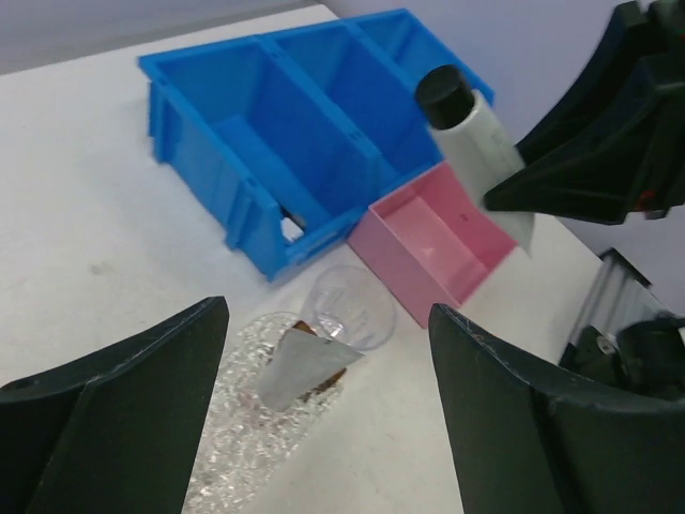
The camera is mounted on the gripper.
| the silvery-white toothpaste tube @ (474, 144) distance along gripper axis (centimetres) | 11.4 |
| the silvery-white toothpaste tube @ (474, 144) left/right from fingers (centimetres; positive means right) | 7.7 |
| the blue bin @ (301, 122) forward separation from the gripper tips along the approach axis (centimetres) | 35.7 |
| the blue bin @ (301, 122) left or right of hand | left |
